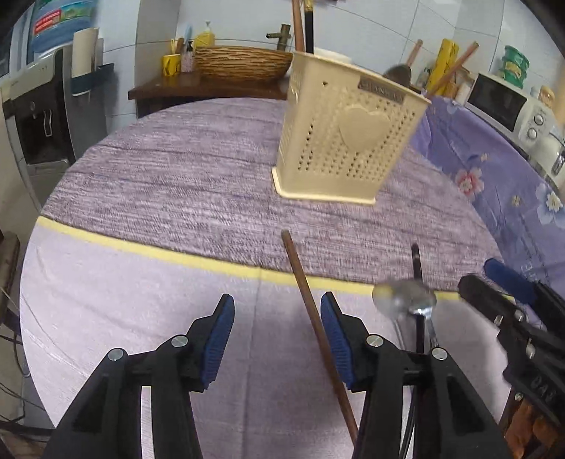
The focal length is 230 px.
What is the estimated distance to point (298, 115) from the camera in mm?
186

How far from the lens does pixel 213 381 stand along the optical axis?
0.381 feet

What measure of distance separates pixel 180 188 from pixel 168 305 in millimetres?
138

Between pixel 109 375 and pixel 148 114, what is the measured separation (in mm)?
962

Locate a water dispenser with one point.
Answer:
(41,114)

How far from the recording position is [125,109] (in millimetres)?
661

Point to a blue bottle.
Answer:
(63, 18)

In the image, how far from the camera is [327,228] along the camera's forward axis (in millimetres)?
234

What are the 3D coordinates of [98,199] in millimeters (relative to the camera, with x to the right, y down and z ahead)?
(-213, -38, 198)

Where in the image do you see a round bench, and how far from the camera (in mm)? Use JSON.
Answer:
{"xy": [189, 169], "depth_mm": 260}

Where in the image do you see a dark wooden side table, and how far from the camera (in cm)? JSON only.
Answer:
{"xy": [203, 86], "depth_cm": 62.0}

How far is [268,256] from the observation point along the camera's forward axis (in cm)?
19.5

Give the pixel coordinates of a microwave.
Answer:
(499, 99)

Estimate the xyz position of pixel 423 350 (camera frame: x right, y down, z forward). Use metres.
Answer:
(0.125, 0.104, 0.149)

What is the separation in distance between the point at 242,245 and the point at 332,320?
4.70 inches

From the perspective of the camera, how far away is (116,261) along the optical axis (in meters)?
0.157

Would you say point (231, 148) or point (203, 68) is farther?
point (203, 68)

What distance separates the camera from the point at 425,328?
16.6 centimetres

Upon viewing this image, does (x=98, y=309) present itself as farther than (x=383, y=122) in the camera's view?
No

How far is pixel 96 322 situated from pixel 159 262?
7.6 cm

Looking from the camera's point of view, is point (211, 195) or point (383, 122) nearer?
point (383, 122)

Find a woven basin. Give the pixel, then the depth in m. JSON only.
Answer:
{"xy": [242, 62], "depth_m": 0.597}

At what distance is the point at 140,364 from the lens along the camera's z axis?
0.058 meters
